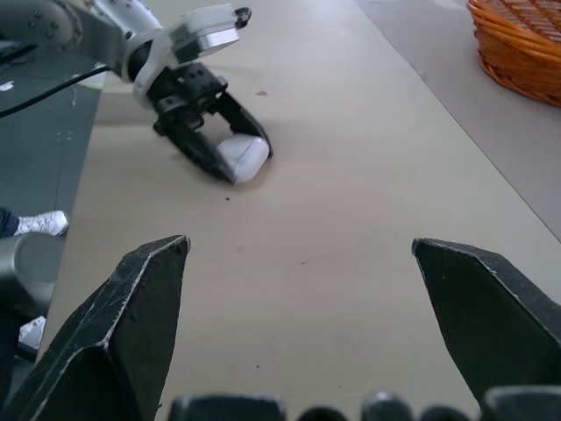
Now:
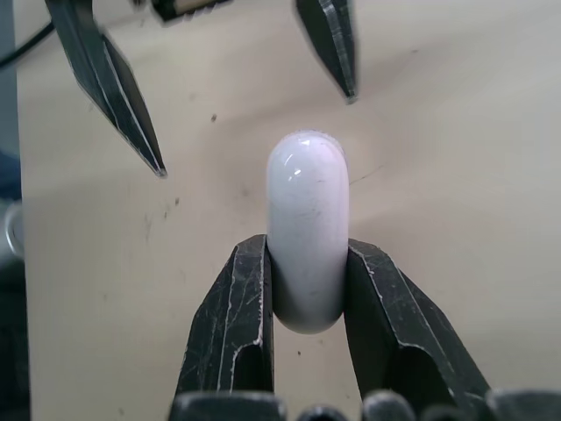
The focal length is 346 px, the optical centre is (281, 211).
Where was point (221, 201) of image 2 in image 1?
[220, 249]
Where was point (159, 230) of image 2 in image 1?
hidden
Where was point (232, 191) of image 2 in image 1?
[229, 244]
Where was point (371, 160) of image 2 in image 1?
[327, 245]
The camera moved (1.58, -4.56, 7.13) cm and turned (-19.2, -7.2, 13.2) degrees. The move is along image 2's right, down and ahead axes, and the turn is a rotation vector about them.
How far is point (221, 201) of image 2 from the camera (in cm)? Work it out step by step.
Match in image 1: (220, 249)
Lens distortion: small
Corrected for the turn = (220, 249) rotated by (19.2, 7.2, -13.2) degrees = (260, 141)
Shift in y = 141 - 201 = -60 px
Pixels from centre = 141 - 211 = -70 px
Depth = (focal length × move down - pixels from centre × move ahead) / shift = (346 × (-4.56) - (-70) × 7.13) / (-60) = (-1577.76 - (-499.1)) / (-60) = -1078.66 / (-60) = 18.0 cm
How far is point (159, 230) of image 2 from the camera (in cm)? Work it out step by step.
Match in image 1: hidden, so can't triangulate
Depth ≈ 18.0 cm
